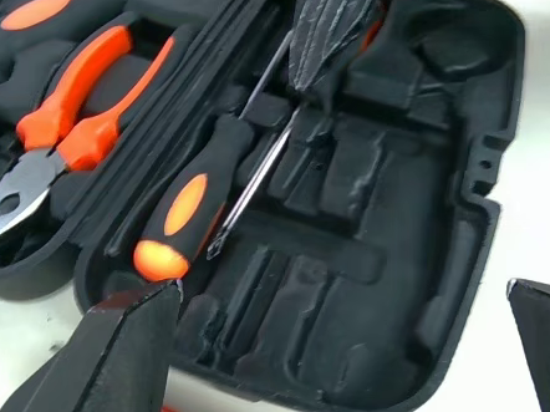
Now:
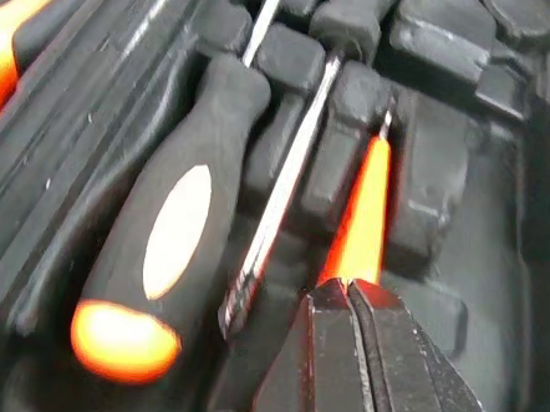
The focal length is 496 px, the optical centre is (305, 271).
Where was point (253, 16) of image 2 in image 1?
[250, 89]
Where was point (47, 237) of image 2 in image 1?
[125, 211]
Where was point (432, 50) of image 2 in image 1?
[374, 91]
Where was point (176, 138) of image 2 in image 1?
[191, 161]
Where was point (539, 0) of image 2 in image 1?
[473, 42]
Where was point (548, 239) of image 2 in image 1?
[447, 206]
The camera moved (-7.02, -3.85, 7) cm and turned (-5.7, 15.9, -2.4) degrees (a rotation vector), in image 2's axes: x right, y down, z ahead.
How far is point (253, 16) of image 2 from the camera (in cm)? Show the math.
In image 1: (250, 89)
Lens distortion: small
Without the rotation = (250, 89) rotated by (5.7, -15.9, 2.4) degrees = (106, 9)
Parallax in x = 106 - 253 = -147 px
Pixels from centre = 106 - 305 = -199 px
Depth = (focal length * move right - pixels from centre * move ahead) / parallax = (496 * (-7.02) - (-199) * 7) / (-147) = (-3481.92 - (-1393)) / (-147) = -2088.92 / (-147) = 14.2 cm
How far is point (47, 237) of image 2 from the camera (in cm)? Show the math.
In image 1: (125, 211)
Lens distortion: small
Without the rotation = (125, 211) rotated by (5.7, -15.9, 2.4) degrees = (-55, 134)
Parallax in y = 134 - 237 = -103 px
Pixels from centre = 134 - 271 = -137 px
Depth = (focal length * move down - pixels from centre * move ahead) / parallax = (496 * (-3.85) - (-137) * 7) / (-103) = (-1909.6 - (-959)) / (-103) = -950.6 / (-103) = 9.2 cm
